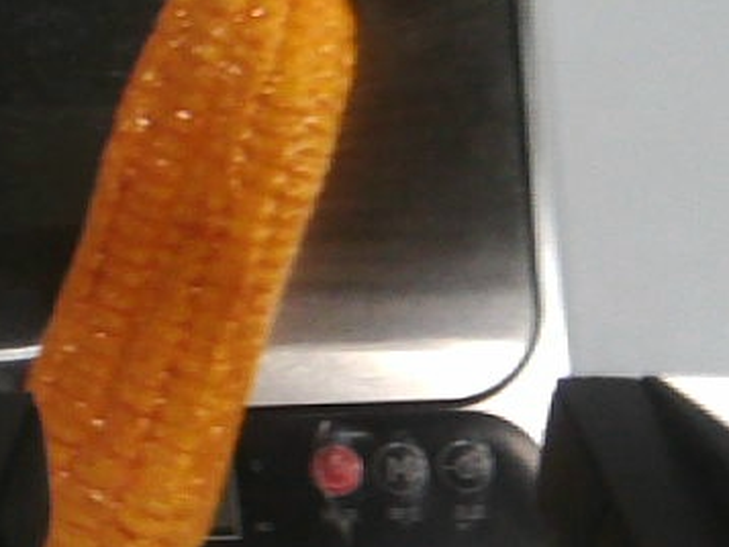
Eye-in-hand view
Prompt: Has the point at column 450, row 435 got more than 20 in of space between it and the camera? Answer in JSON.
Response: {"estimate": false}

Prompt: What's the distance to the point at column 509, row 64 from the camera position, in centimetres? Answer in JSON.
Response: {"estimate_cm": 21.0}

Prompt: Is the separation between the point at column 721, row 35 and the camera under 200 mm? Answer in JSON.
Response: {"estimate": false}

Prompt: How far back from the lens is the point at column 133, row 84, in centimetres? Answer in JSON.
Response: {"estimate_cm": 17.8}

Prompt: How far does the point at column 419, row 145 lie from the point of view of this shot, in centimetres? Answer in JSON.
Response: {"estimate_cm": 21.2}

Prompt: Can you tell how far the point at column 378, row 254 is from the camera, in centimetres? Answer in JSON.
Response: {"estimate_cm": 21.5}

